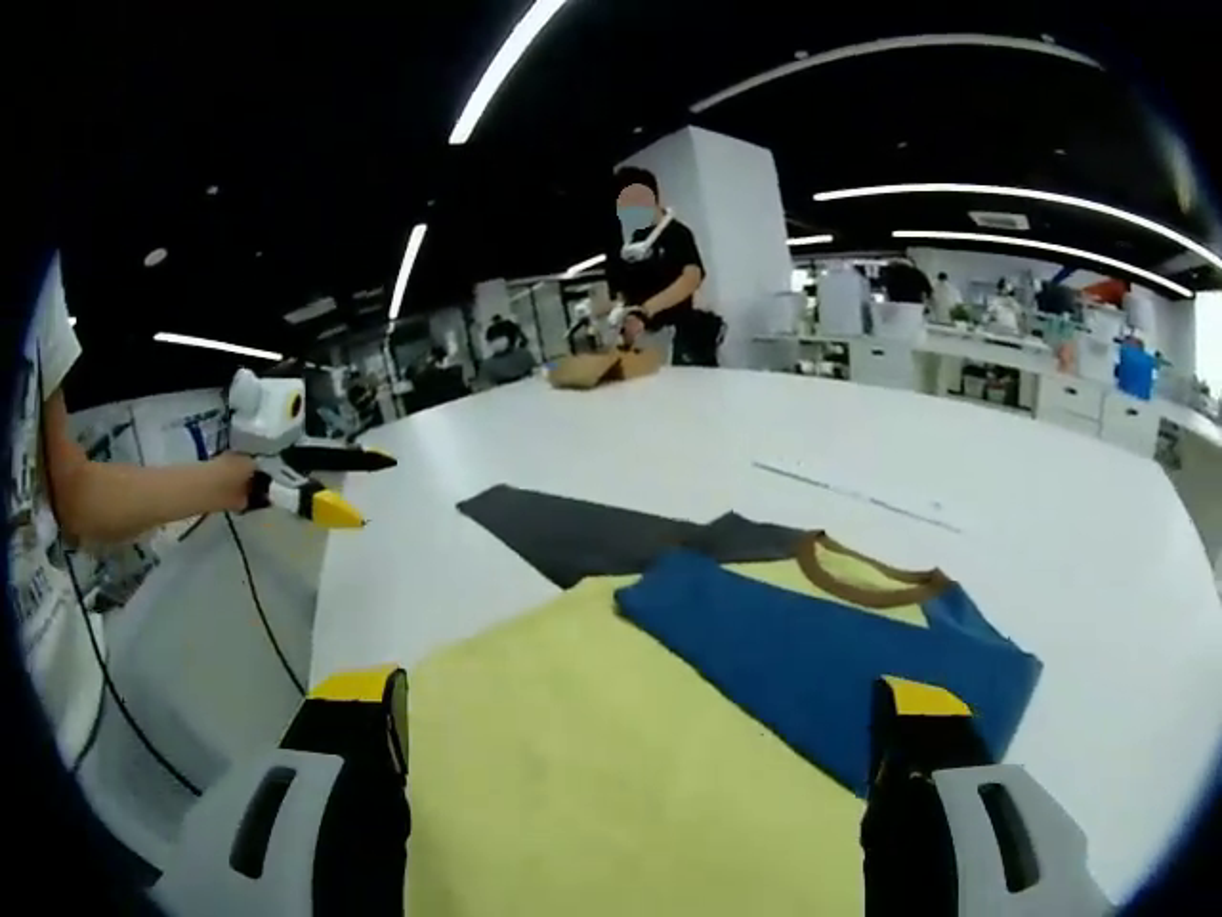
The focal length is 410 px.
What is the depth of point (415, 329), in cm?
458.6
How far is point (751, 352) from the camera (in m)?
2.84
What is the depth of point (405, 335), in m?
4.54
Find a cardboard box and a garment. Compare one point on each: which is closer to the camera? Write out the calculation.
Cardboard box: at (583, 371), depth: about 129.4 cm
Garment: at (799, 660), depth: about 22.3 cm
Compare the depths: 22.3 < 129.4
Closer: garment
